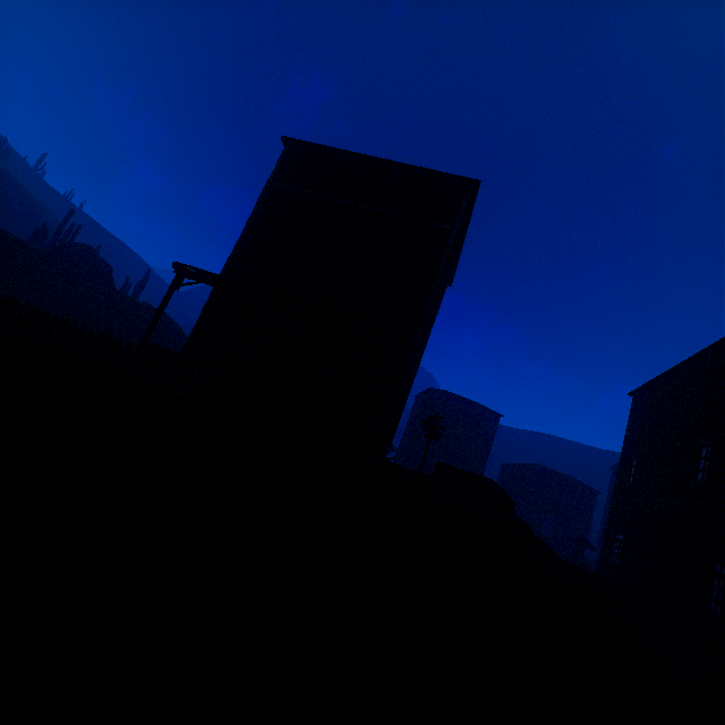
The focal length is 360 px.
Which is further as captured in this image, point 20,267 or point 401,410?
point 20,267

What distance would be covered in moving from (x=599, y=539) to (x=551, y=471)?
436 inches

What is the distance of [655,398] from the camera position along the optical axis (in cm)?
1827

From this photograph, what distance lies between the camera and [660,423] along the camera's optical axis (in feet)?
55.4

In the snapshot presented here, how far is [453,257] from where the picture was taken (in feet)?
60.2

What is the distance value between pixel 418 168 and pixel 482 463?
3192 cm

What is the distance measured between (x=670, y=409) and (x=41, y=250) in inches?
1567

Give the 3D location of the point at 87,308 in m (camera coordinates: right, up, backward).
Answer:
(-19.13, 3.75, -25.25)

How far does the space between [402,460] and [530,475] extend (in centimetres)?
1392

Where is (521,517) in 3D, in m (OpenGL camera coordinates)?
(16.85, -16.37, -38.38)

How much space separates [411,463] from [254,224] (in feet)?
97.8

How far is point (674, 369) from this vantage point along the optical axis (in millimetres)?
16797

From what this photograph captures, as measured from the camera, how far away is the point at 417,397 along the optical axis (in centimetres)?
4609

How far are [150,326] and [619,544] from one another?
73.8ft

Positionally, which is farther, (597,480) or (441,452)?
(597,480)

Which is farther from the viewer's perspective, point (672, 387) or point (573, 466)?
point (573, 466)

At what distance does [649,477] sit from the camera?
16.4 m

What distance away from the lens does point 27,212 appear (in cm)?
4772

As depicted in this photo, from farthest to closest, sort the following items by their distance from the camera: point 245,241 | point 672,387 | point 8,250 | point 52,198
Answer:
point 52,198
point 8,250
point 672,387
point 245,241

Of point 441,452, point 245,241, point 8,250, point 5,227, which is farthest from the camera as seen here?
point 5,227

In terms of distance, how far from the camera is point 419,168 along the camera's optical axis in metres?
14.2

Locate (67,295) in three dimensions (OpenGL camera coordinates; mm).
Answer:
(-20148, 4602, -24750)

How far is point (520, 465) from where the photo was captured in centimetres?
3981
